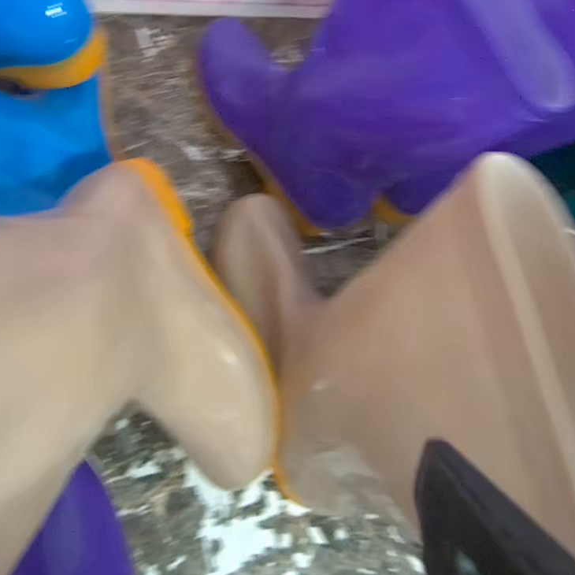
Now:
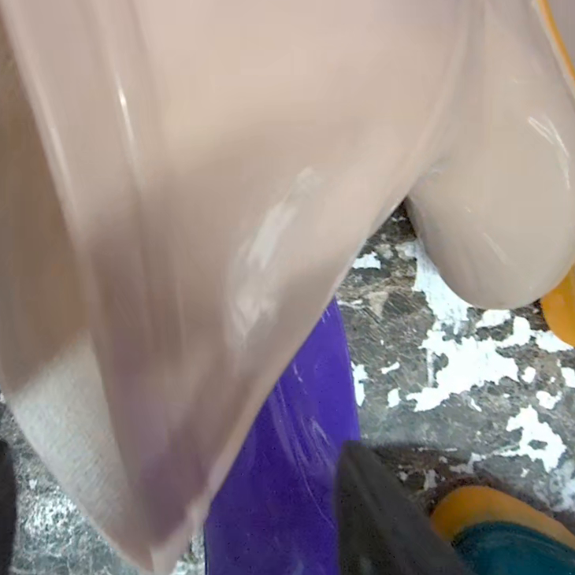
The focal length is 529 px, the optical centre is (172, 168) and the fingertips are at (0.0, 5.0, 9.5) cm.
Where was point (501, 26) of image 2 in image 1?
[170, 292]
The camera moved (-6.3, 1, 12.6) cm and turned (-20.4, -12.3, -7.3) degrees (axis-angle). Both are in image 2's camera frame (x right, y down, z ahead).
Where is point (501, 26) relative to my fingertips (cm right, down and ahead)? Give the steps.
Same point in image 1: (170, 292)
Lens distortion: small
With the camera's turn undone = (170, 292) rotated by (20.4, 12.3, 7.3) degrees = (281, 108)
Parallax in x = 281 - 501 = -220 px
Pixels from centre = 281 - 172 = 109 px
Depth = (focal length · move right - pixels from centre · move ahead) / parallax = (529 · (-6.3) - 109 · 12.6) / (-220) = (-3332.7 - 1373.4) / (-220) = -4706.1 / (-220) = 21.4 cm
Right of the camera ≈ 13.3 cm
Down from the camera ≈ -5.4 cm
From the fingertips = (right, down, depth) - fingertips = (13.3, -5.4, 21.4) - (0.0, 5.0, 9.5) = (13.3, -10.4, 11.9) cm
Would closing now pinch that exact spot? no
